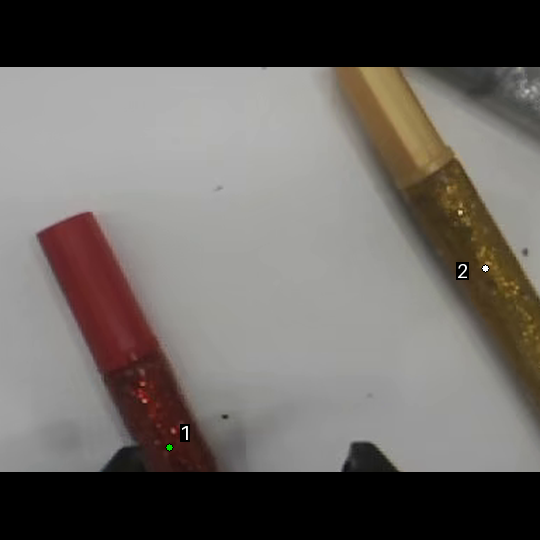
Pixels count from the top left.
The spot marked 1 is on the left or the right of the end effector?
Left for the spot marked 1.

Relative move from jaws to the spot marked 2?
5.6 cm to the right, 1.9 cm up and 4.5 cm forward to reach the spot marked 2.

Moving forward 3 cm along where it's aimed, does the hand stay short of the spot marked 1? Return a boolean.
false

